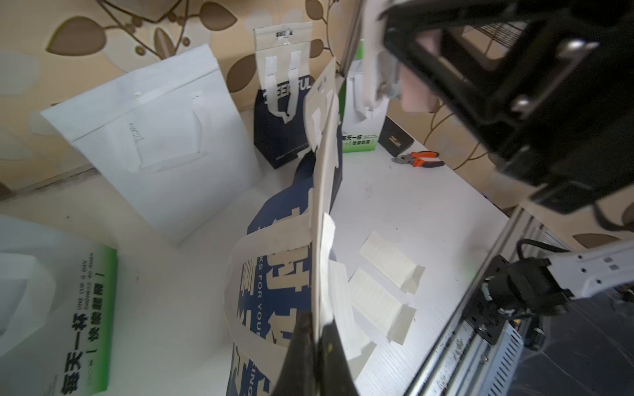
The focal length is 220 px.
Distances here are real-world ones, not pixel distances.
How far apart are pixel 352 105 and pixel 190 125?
350mm

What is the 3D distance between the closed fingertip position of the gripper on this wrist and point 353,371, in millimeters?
359

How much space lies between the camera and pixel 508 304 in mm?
438

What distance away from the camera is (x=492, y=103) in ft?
0.376

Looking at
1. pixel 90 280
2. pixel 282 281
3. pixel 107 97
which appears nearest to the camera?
pixel 282 281

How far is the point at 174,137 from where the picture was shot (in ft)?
1.178

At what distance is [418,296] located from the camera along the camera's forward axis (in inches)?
17.94

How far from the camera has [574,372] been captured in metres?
0.430

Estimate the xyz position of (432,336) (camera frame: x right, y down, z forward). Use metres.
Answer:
(0.222, 0.248, 0.421)

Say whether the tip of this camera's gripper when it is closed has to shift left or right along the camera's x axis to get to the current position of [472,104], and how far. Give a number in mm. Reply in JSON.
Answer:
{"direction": "right", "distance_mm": 81}

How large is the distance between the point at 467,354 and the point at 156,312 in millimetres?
558

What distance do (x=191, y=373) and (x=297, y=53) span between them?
21.33 inches

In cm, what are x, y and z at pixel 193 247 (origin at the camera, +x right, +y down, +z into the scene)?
(-23.7, 9.0, 42.8)

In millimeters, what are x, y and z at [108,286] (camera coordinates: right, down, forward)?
(-330, 132, 350)

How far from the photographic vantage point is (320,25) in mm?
676

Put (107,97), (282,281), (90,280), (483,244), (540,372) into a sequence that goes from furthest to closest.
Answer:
(483,244) > (540,372) > (90,280) > (107,97) > (282,281)

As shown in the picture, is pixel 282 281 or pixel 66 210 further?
pixel 66 210

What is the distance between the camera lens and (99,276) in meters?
0.340

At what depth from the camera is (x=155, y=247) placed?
1.359ft

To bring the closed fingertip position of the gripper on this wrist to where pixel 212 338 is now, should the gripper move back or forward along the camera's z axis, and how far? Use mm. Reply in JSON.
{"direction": "forward", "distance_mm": 265}

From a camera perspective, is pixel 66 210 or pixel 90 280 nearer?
pixel 90 280

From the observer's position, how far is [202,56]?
1.160 ft

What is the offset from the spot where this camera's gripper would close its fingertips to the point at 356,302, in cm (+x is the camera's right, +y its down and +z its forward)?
(7.7, 13.9, 33.2)

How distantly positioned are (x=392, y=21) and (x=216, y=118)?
359 millimetres

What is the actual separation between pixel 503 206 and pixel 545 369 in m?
0.409

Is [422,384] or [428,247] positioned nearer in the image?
[422,384]

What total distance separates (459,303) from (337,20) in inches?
31.86
